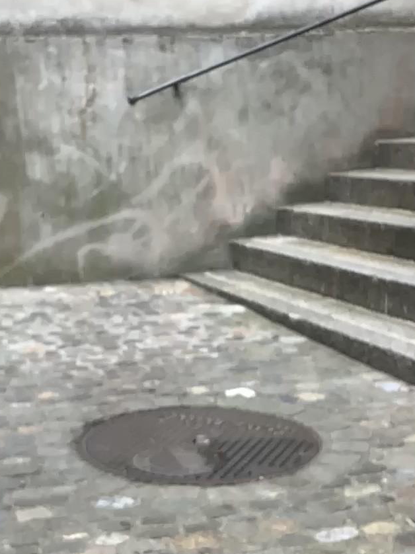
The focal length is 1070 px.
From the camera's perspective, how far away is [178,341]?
14.2ft

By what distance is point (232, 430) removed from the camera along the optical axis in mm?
3232

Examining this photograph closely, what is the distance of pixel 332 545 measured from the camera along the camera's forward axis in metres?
2.40

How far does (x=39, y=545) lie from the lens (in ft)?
7.83

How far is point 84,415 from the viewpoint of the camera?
11.1ft

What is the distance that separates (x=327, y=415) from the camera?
337 centimetres

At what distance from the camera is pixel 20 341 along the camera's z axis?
435 centimetres
